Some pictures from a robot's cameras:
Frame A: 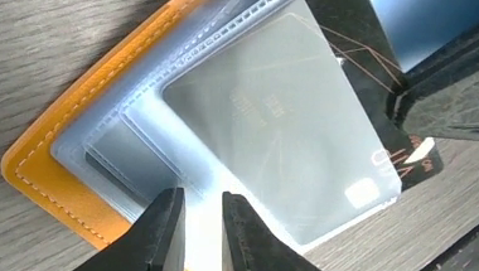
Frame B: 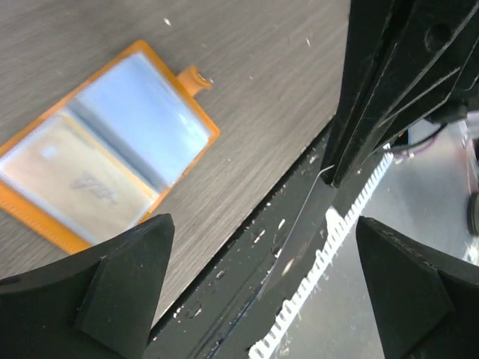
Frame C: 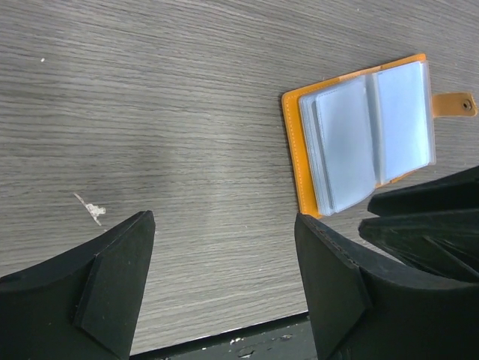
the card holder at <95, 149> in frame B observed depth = 9.7 inches
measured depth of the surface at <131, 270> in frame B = 4.2 inches
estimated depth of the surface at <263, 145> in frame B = 13.9 inches
